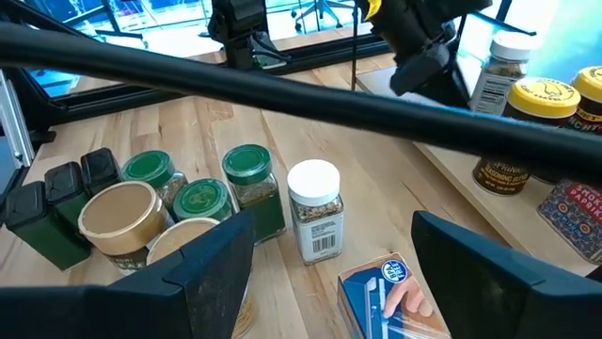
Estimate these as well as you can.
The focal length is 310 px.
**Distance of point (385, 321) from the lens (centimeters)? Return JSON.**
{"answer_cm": 21.4}

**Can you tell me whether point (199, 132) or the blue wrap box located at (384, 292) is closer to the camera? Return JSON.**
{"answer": "blue wrap box located at (384, 292)"}

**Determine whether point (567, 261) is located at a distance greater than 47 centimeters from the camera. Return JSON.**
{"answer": false}

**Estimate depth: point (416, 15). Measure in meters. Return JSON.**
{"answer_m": 0.314}

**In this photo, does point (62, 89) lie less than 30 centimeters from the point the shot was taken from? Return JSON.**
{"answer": false}

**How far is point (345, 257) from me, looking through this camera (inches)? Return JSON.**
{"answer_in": 12.5}

